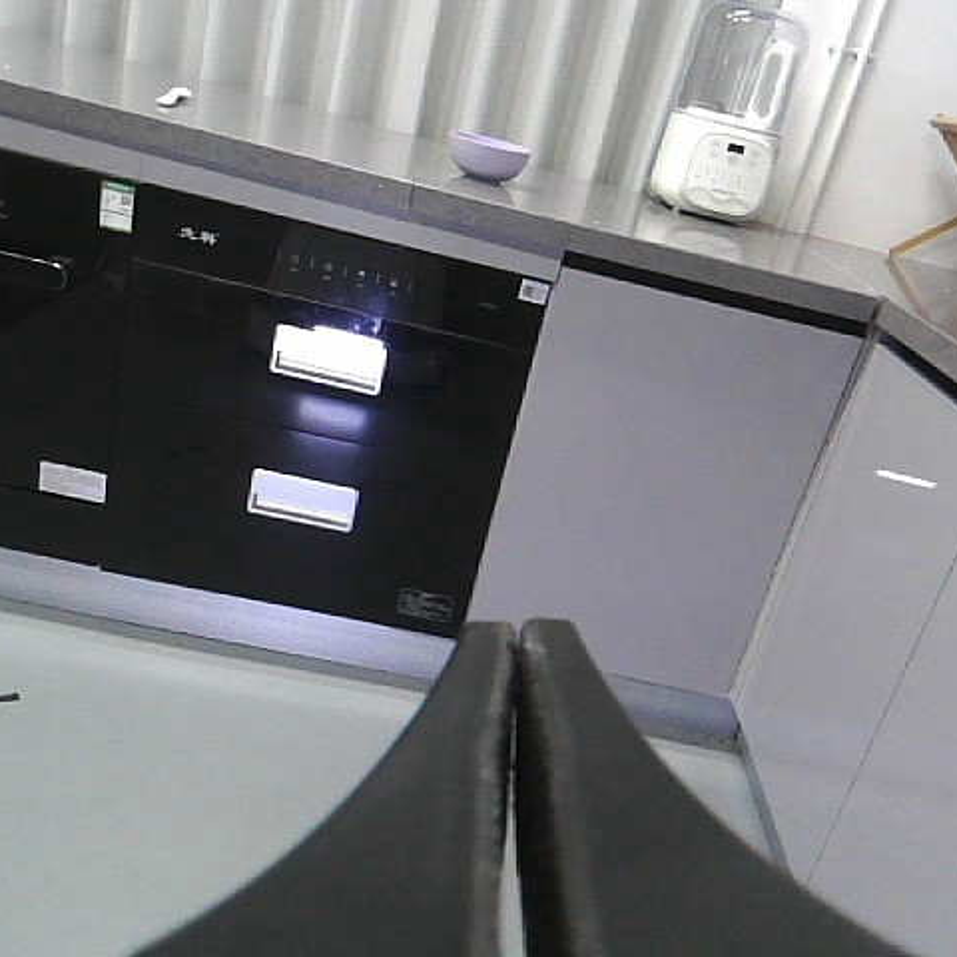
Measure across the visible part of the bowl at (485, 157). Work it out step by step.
Actual size ≈ 11.5 cm
Opposite edges: (449, 147), (520, 168)
Apparent size = √((520 - 449)² + (168 - 147)²) = 74 px
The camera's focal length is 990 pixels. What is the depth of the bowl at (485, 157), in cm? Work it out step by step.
Depth = focal length × actual size / apparent size = 990 × 11.5 / 74 = 153.9 cm
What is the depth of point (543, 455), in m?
1.552
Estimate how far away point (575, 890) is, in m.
0.067
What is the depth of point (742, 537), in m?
1.593
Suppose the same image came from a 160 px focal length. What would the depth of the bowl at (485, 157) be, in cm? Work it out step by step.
Depth = focal length × actual size / apparent size = 160 × 11.5 / 74 = 24.9 cm
